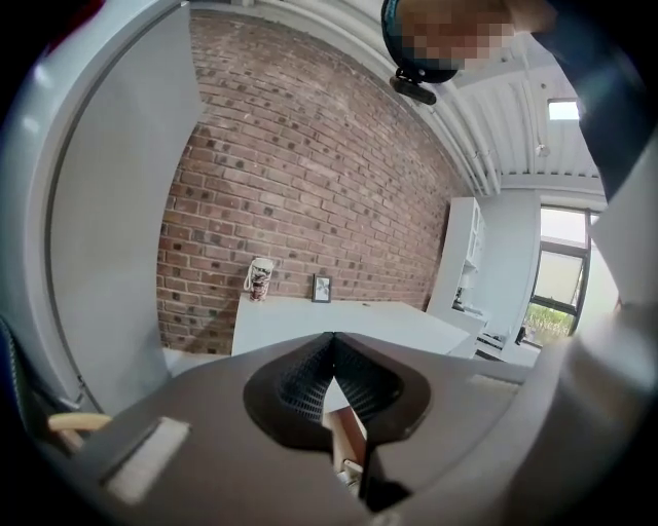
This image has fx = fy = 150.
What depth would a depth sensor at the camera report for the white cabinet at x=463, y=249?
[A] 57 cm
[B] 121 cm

B

